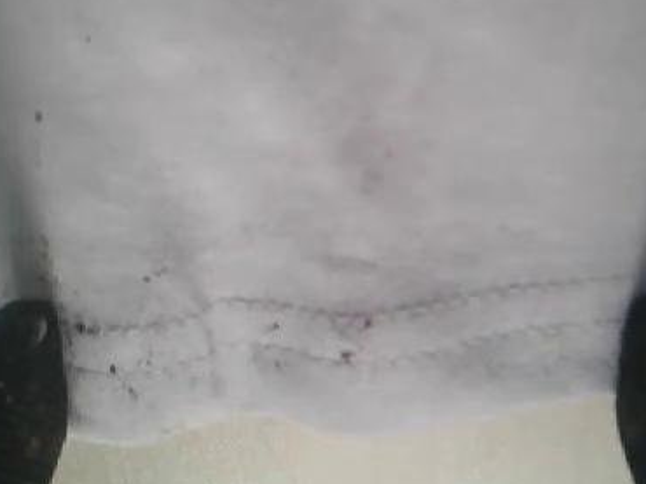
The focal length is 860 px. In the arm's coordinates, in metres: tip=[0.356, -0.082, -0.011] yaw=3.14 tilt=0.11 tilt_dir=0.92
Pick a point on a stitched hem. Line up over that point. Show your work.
Stitched hem: pixel (343, 334)
Going straight down, the gripper lands at: (337, 336)
Gap right in the picture: about 0.001 m
Gap up in the picture: about 0.000 m
Picture right, in the arm's axes = (cos(yaw), sin(yaw)) = (cos(3.14), sin(3.14)) = (-1.000, 0.002)
Picture up, in the arm's axes = (-sin(yaw), cos(yaw)) = (-0.002, -1.000)
Move = gap right * picture right + gap up * picture up = 0.001 * (-1.000, 0.002) + 0.000 * (-0.002, -1.000) = (-0.001, 0.000) m
Goal = tip + move = (0.356, -0.082) + (-0.001, 0.000) = (0.355, -0.082) m
Length of the move = sqrt((-0.001)^2 + 0.000^2) = 0.001 m
Lined up before moving (within 0.02 m)? 0.001 < 0.02, so yes
